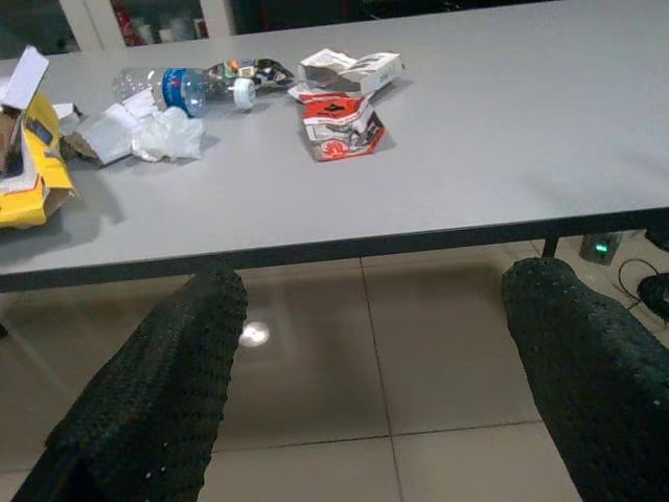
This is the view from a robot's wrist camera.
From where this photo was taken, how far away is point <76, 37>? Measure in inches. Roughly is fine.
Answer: 45 inches
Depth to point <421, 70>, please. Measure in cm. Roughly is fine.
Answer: 52 centimeters
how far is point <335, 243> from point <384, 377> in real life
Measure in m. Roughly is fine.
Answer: 0.79 meters
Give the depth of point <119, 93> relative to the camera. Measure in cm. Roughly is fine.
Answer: 45 centimeters
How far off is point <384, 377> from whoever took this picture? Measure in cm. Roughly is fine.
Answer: 100 centimeters
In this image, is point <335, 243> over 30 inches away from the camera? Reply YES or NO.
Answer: NO
